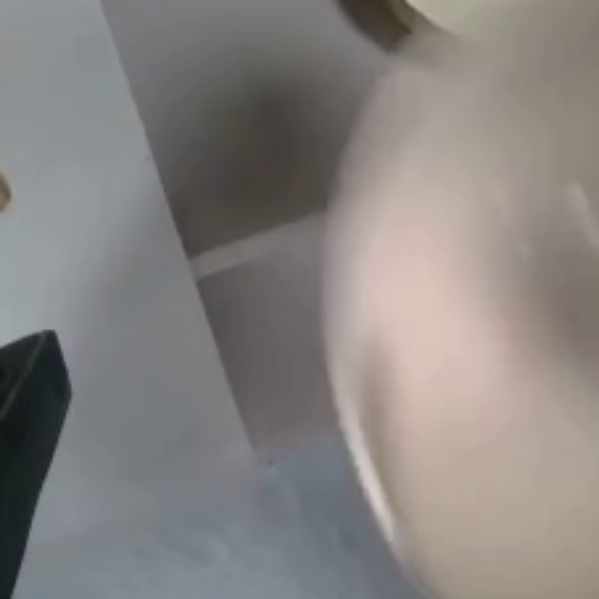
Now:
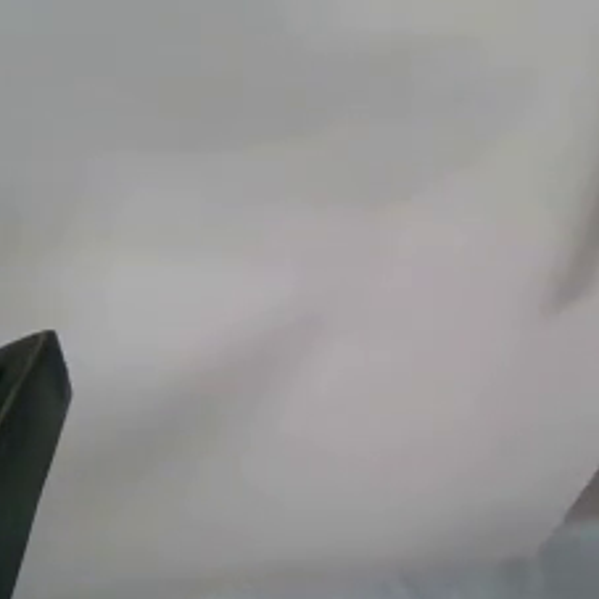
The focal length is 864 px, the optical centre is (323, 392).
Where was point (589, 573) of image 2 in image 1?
[344, 481]
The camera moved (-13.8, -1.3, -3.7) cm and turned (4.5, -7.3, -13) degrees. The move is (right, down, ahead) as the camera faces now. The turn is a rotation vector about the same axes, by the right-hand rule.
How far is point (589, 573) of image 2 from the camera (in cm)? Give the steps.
Same point in image 1: (344, 481)
Lens distortion: small
With the camera's turn undone = (344, 481) rotated by (-4.5, 7.3, 13) degrees = (426, 566)
Disparity in x = 426 − 589 = -163 px
Pixels from centre = 426 − 323 = 103 px
Depth = (focal length × move right − pixels from centre × move ahead) / disparity = (864 × (-13.8) − 103 × (-3.7)) / (-163) = (-11923.2 − (-381.1)) / (-163) = -11542.1 / (-163) = 70.8 cm
